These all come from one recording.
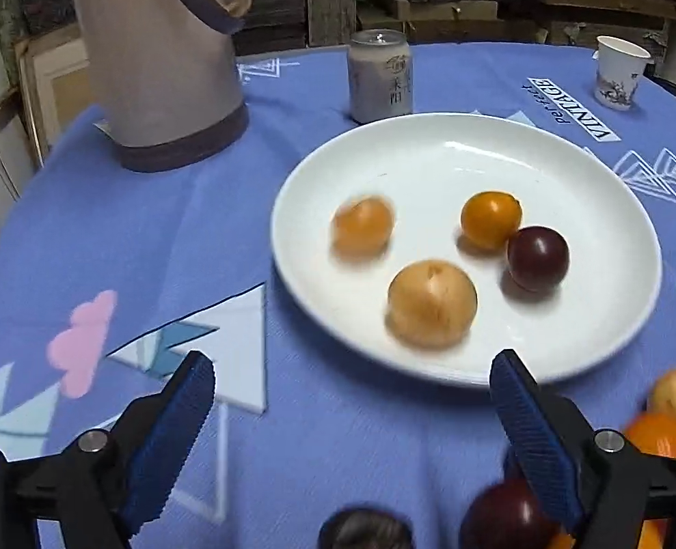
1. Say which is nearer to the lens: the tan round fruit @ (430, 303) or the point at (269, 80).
The tan round fruit @ (430, 303).
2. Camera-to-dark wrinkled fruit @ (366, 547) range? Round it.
~14 cm.
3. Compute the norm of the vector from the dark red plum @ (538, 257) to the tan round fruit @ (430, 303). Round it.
~7 cm.
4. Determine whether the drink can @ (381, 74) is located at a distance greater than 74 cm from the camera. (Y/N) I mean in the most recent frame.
N.
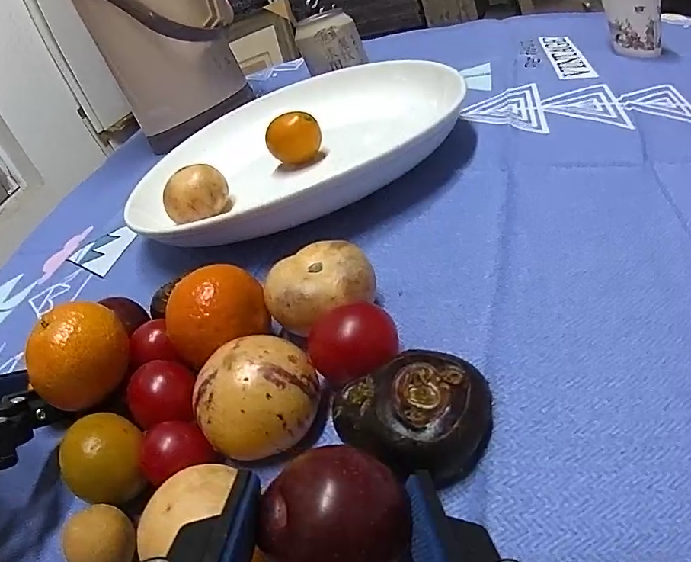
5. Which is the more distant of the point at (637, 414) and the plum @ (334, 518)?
The point at (637, 414).
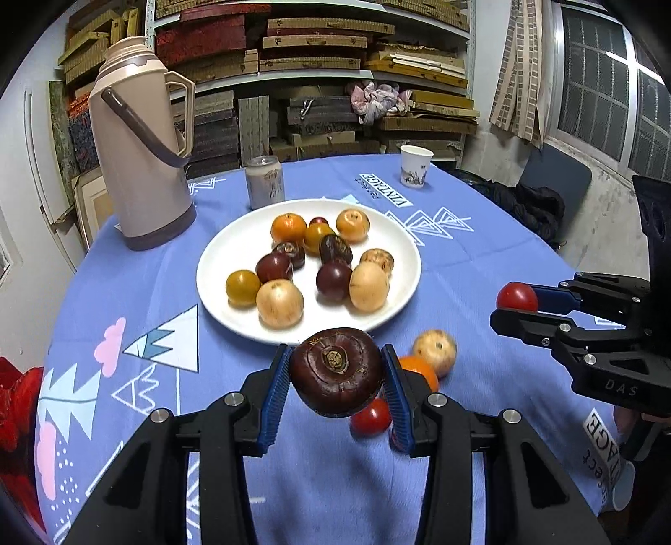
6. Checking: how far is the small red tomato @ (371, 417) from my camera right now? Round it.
~16 cm.
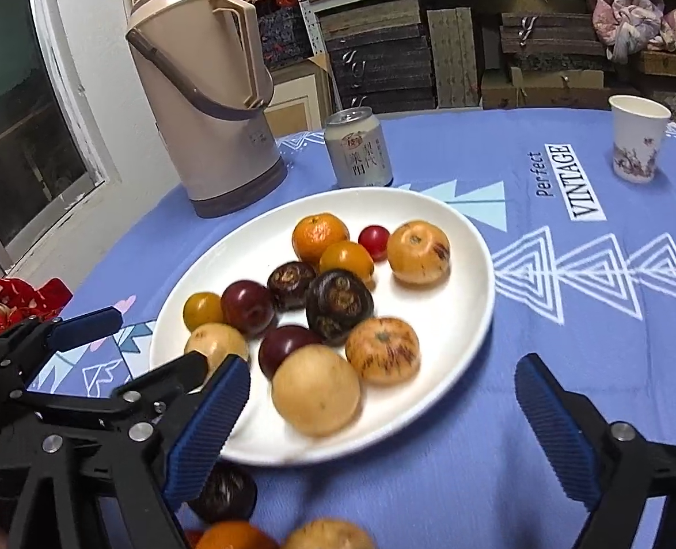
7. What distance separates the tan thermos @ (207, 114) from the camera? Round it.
~38 cm.
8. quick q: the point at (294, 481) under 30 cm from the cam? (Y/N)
Y.
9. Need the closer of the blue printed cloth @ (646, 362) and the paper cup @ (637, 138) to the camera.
The blue printed cloth.
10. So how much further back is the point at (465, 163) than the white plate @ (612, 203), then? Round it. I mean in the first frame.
~7 cm.
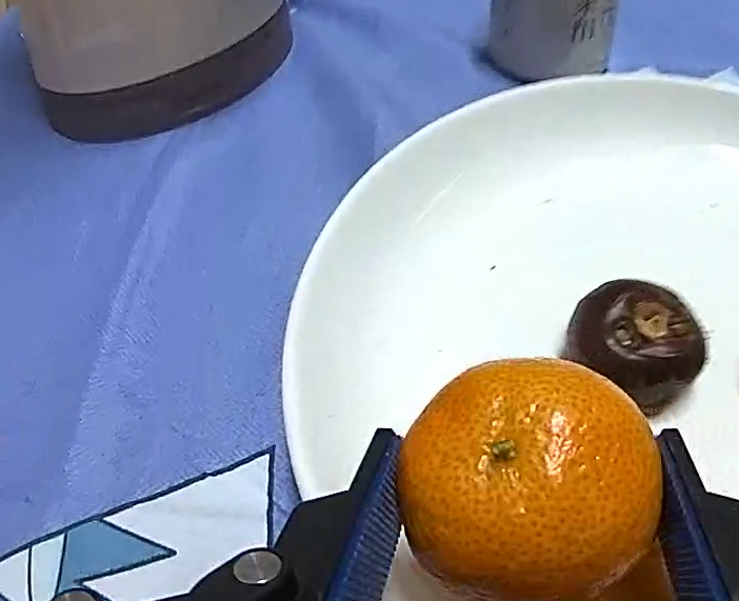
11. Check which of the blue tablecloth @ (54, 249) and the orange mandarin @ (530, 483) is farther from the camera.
The blue tablecloth.
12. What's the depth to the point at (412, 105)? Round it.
~30 cm.
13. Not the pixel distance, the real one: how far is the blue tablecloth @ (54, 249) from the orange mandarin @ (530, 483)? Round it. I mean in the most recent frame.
~24 cm.
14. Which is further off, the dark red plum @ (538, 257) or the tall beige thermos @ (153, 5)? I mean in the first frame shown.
The tall beige thermos.
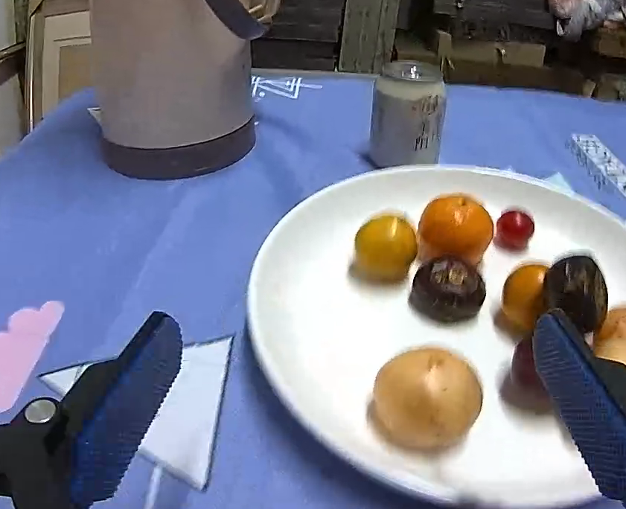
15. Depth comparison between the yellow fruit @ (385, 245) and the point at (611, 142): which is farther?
The point at (611, 142).
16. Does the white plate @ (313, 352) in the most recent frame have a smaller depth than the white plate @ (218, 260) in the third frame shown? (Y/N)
Y.
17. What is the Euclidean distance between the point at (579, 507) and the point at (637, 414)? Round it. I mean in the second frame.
~4 cm.
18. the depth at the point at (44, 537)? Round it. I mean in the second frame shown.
~15 cm.
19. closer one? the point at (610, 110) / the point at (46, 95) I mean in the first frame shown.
The point at (610, 110).
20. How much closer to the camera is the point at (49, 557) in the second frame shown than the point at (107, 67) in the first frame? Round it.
17 cm.
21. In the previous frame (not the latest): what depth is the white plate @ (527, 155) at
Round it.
~23 cm.
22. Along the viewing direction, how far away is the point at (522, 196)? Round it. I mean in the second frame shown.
~23 cm.
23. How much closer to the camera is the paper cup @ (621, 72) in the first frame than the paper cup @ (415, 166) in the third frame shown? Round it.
10 cm.
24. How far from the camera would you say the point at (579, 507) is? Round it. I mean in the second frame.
~11 cm.
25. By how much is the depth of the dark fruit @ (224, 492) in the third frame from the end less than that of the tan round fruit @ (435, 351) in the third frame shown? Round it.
4 cm.
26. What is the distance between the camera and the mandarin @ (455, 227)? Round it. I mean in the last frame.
~26 cm.
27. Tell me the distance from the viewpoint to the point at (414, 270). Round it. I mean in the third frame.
~27 cm.
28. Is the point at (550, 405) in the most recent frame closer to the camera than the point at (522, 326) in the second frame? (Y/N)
N.
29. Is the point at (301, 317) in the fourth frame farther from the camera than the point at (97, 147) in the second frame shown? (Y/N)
N.
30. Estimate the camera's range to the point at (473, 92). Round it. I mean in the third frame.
~121 cm.
